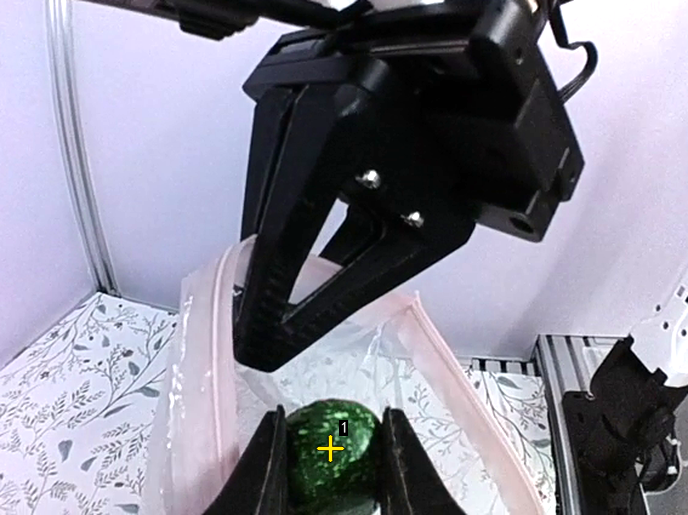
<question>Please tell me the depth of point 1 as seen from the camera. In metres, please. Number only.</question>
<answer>0.082</answer>
